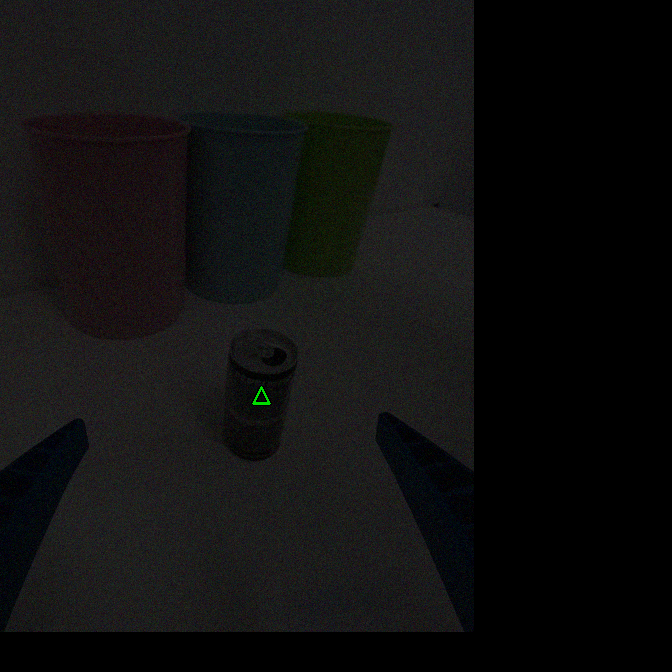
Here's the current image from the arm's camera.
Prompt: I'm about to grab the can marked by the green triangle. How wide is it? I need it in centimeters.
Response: 5.0 centimeters

